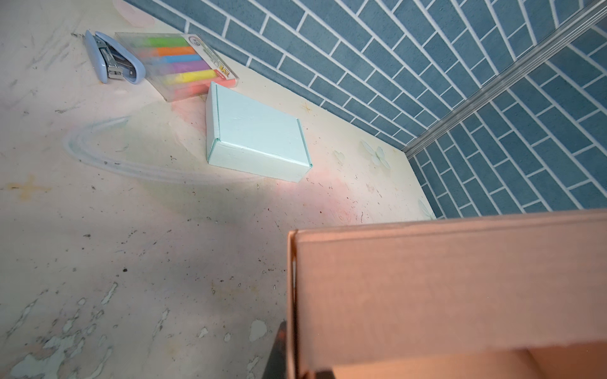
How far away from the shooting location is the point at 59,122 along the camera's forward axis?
21.2 cm

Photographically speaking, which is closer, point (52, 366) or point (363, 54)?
point (52, 366)

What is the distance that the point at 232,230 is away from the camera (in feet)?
0.861

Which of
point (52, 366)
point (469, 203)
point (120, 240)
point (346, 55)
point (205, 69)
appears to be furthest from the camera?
point (469, 203)

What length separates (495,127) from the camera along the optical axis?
635 mm

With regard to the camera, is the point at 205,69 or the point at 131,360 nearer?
the point at 131,360

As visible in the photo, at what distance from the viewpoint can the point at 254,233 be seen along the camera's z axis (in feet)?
0.914

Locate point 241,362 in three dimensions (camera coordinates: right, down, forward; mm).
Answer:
(-52, 140, 205)

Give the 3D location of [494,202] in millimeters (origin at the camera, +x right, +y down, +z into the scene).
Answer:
(576, -12, 614)

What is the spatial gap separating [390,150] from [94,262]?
765 millimetres

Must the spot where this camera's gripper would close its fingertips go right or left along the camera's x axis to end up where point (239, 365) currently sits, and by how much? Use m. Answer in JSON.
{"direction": "left", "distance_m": 0.052}

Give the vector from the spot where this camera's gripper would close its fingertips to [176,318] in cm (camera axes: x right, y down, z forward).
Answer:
(-10.7, 4.3, 9.9)

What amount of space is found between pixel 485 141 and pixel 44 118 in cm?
94.3

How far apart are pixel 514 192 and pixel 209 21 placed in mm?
837

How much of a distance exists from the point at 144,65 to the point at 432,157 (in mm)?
854

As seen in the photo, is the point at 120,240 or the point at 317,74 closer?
the point at 120,240

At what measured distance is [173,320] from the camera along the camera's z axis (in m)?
0.191

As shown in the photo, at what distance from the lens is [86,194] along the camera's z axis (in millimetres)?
198

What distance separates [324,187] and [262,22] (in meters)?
0.332

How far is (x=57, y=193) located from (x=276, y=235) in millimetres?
219

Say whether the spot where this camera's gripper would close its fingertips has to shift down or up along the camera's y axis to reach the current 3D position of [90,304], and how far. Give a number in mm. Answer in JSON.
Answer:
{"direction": "down", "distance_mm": 20}

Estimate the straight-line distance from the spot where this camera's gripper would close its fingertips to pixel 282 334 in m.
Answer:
0.011

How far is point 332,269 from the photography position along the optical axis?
70 mm

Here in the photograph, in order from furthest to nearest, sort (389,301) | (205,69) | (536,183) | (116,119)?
(536,183) → (205,69) → (116,119) → (389,301)

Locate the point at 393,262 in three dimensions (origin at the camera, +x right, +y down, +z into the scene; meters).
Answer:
(0.033, 0.017, 0.071)

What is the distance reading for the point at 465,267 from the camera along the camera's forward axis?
0.071 metres

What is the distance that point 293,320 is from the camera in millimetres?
70
